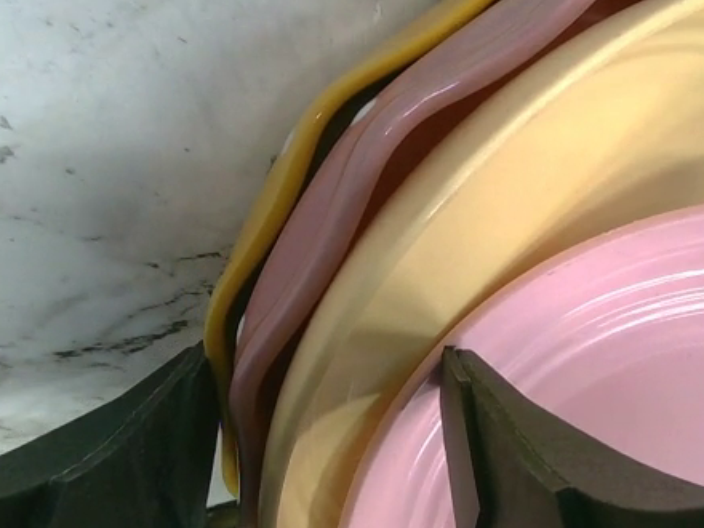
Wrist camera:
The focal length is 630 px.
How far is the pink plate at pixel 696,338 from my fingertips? about 8.8 centimeters
